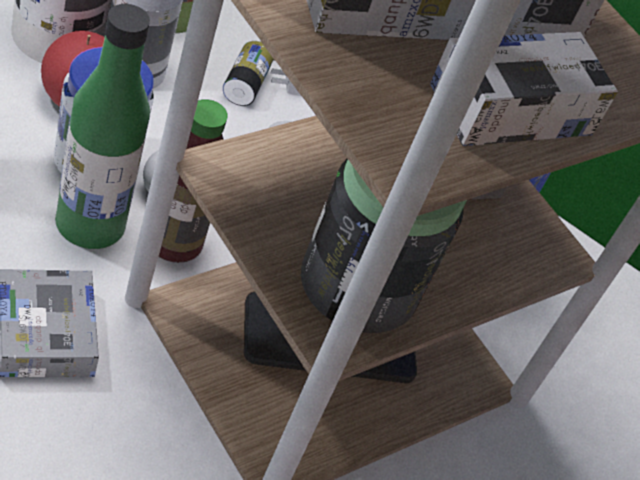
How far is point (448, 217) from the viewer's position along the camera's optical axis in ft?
2.604

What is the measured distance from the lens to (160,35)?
3.827ft

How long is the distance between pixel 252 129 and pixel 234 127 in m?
0.017

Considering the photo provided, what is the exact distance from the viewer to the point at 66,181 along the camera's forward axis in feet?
3.407

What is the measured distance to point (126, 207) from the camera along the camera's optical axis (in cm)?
106.4

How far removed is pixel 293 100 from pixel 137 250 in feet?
1.027

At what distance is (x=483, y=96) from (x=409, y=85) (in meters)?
0.064

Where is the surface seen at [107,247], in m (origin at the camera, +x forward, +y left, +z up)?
(1.088, 0.179, -0.006)

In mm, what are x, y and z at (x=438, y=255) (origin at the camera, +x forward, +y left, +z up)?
(820, -75, -10)

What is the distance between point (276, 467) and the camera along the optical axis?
2.969 feet

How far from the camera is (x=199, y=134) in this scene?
3.260 feet

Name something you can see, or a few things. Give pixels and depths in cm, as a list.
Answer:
- box (535, 90): 74.6 cm
- bottle (106, 137): 98.1 cm

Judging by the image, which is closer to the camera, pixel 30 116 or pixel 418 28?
pixel 418 28

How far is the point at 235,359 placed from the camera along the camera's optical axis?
104.0cm

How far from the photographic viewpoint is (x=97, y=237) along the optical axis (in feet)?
3.516

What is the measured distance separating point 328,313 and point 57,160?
365mm

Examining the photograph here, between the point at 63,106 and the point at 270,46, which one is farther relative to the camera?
the point at 63,106

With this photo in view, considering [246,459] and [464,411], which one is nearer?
[246,459]
